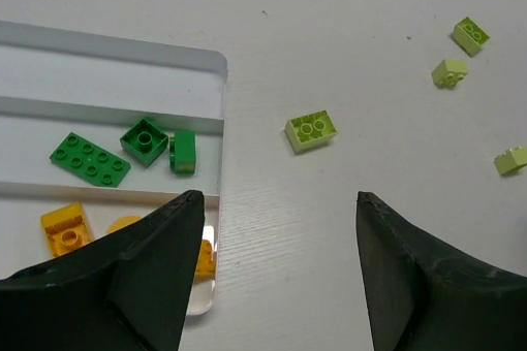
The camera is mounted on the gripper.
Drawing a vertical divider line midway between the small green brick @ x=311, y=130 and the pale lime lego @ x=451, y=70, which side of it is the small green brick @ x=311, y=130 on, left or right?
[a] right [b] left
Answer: b
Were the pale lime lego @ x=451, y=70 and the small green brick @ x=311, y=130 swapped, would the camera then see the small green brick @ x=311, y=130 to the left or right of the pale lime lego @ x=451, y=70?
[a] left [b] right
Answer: b
